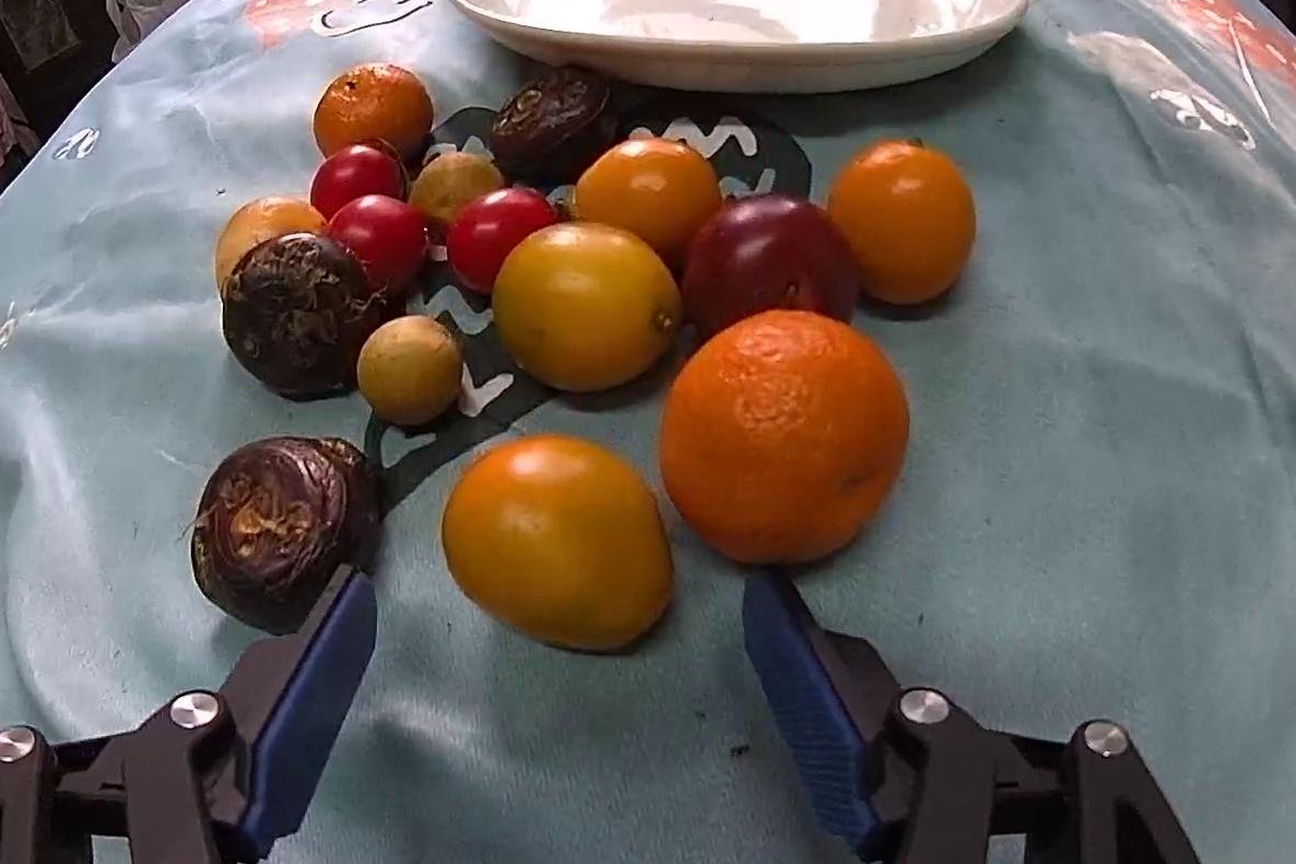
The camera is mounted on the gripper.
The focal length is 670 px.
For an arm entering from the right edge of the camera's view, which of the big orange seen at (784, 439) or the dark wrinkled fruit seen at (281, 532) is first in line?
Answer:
the big orange
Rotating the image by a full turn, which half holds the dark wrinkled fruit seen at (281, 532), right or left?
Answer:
left
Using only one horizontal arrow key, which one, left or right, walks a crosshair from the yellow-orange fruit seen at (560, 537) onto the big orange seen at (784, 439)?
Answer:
right
